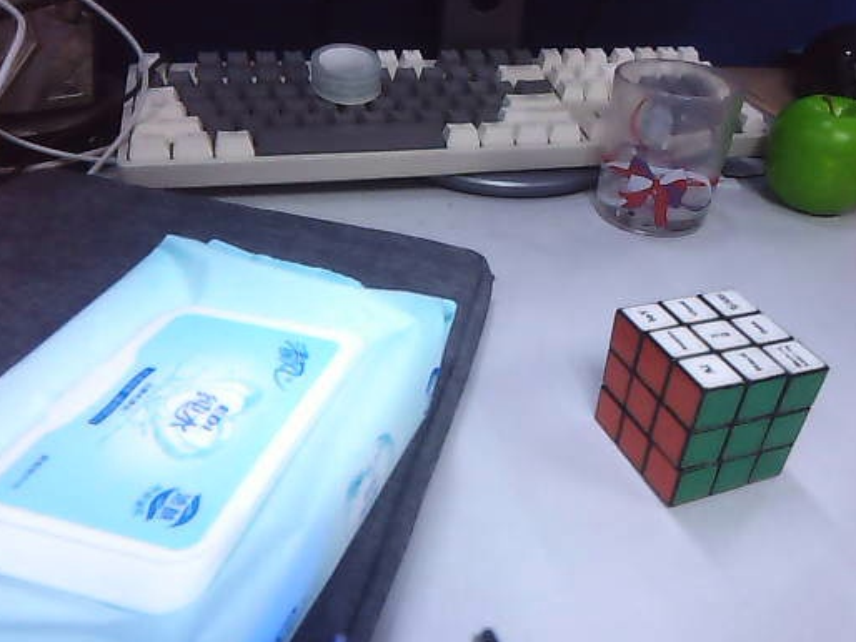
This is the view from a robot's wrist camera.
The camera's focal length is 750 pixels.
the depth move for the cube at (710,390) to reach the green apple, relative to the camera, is farther
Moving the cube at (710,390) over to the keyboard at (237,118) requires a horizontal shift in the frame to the left.
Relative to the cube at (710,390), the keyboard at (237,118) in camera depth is farther.
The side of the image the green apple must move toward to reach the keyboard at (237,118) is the left.
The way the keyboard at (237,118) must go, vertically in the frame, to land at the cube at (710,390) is down.
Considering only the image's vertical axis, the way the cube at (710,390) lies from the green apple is down.
